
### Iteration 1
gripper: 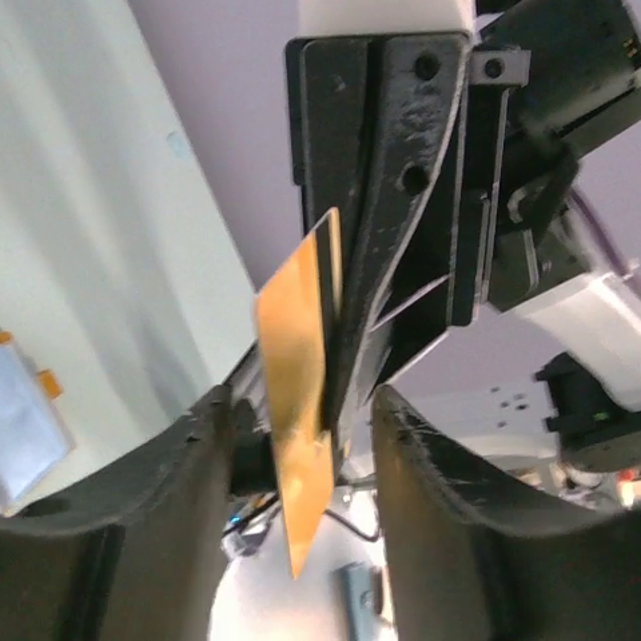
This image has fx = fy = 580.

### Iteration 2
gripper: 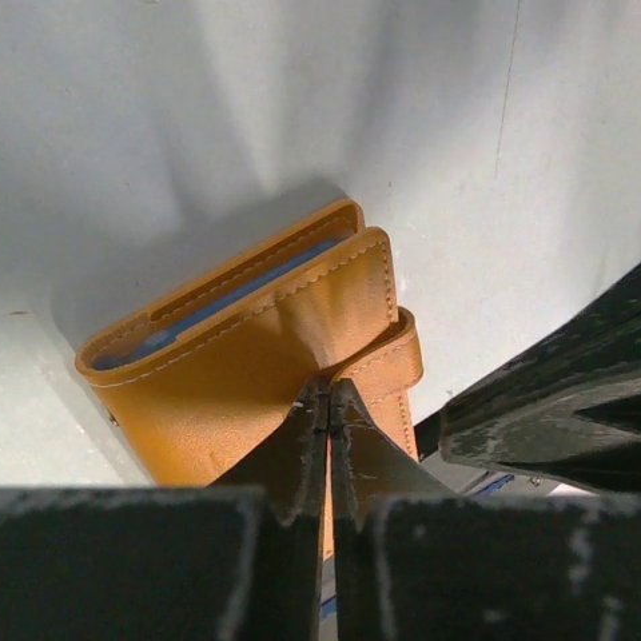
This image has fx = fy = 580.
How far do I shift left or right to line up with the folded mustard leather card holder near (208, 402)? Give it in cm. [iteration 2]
left 2.7

